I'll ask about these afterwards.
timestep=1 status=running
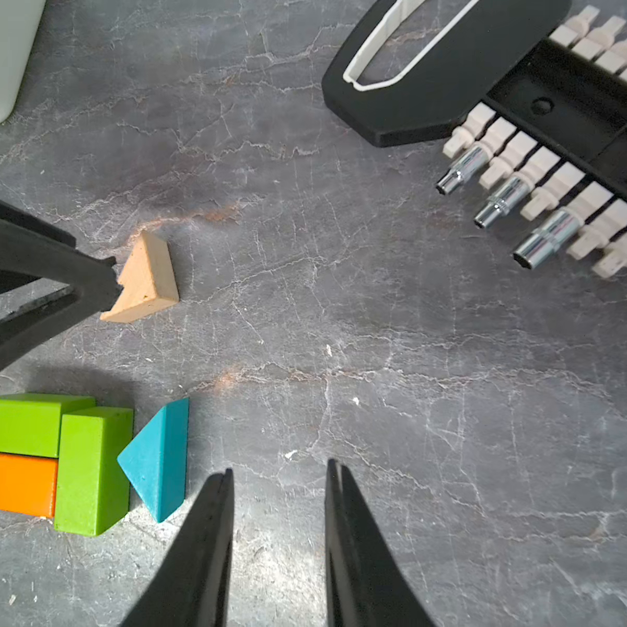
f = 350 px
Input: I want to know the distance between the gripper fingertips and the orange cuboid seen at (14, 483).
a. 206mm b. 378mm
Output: a
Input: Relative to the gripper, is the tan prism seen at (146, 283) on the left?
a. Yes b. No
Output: a
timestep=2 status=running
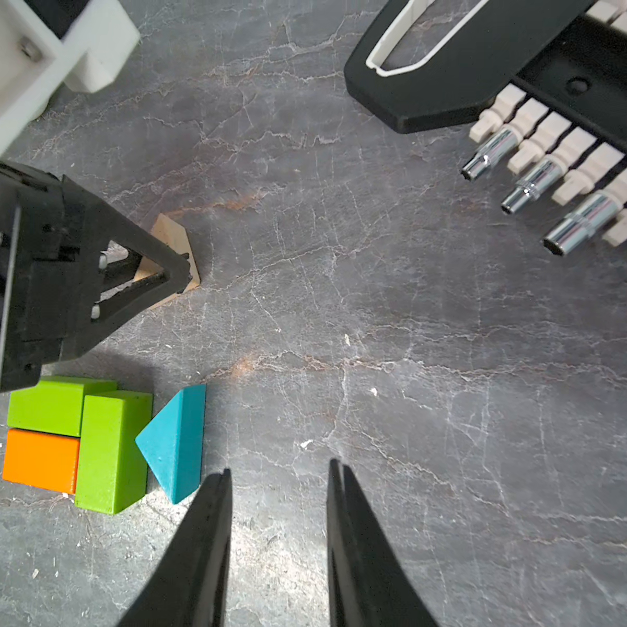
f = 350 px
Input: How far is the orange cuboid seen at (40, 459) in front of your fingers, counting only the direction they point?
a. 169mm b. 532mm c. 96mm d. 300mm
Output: c
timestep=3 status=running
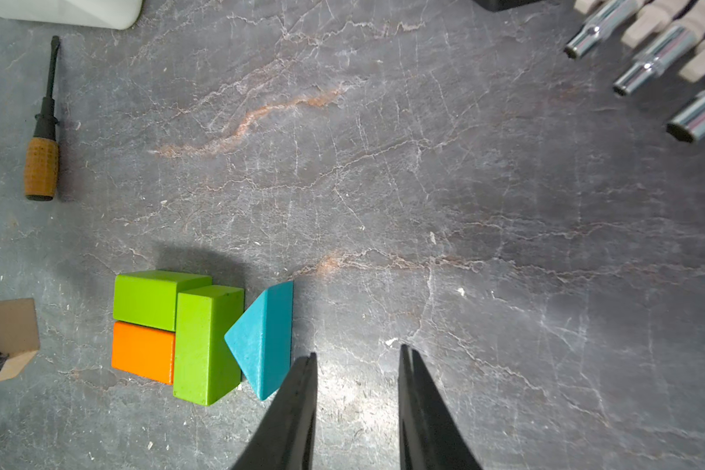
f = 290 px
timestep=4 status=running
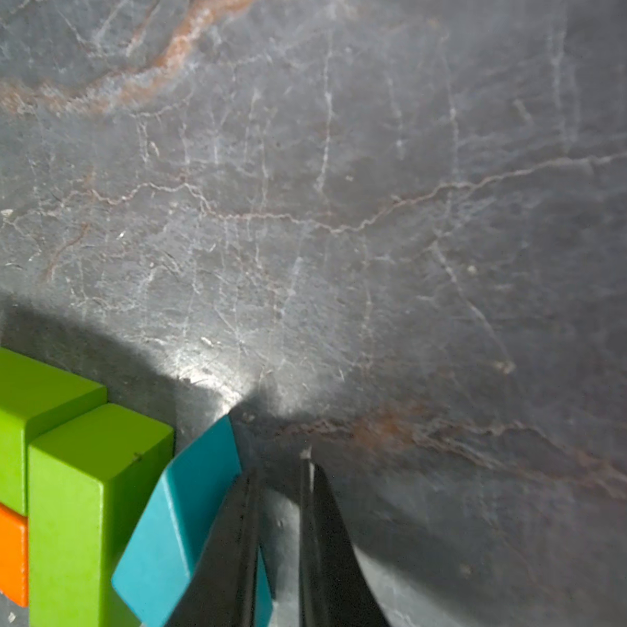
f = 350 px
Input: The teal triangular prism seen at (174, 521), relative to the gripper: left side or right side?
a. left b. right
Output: a
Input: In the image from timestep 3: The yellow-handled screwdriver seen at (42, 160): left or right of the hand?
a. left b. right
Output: a
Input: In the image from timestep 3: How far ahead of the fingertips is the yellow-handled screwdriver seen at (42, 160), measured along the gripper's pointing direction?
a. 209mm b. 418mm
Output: a
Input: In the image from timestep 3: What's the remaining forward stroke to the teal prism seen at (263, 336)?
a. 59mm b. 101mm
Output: a
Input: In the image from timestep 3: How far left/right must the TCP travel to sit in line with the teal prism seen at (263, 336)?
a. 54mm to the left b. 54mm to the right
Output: a
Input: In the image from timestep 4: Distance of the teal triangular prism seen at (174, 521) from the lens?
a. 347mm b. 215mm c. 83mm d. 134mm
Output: c
